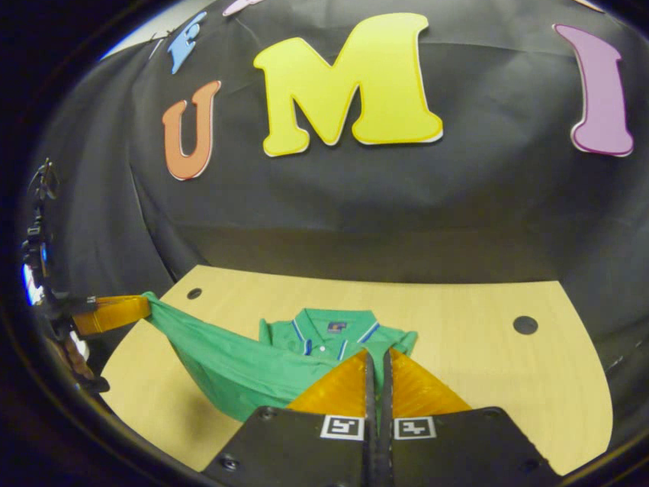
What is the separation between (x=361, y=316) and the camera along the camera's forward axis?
0.462m

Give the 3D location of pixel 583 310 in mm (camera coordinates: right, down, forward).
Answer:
(590, 187, 301)

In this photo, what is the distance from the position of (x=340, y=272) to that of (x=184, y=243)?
59.5 centimetres

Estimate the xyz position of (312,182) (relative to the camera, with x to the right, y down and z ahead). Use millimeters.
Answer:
(-27, -130, 449)

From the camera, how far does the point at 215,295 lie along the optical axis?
0.627 metres

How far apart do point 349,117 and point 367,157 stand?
86 mm

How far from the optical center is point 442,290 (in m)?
0.479

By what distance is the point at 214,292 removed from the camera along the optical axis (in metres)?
0.637

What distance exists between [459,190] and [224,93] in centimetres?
57.4

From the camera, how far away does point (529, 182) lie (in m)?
0.276

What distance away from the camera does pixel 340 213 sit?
0.456 metres

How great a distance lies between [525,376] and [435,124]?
1.594ft

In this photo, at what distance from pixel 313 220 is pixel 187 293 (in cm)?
49.3

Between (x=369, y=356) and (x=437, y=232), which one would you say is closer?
(x=369, y=356)

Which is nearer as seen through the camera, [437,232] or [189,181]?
[437,232]

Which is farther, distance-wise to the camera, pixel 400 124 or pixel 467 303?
pixel 467 303

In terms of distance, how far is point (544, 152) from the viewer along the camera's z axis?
0.234 meters

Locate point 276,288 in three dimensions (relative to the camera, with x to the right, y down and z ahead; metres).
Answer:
(-0.127, 0.129, 0.610)

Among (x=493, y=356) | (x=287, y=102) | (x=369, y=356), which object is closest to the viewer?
(x=369, y=356)

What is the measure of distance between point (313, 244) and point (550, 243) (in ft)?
1.643

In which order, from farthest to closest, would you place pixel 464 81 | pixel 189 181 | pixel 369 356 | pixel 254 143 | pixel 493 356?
pixel 189 181 > pixel 254 143 > pixel 493 356 > pixel 464 81 > pixel 369 356

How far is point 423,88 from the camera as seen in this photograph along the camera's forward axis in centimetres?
28.0

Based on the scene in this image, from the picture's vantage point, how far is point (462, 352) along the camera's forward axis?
1.074 feet
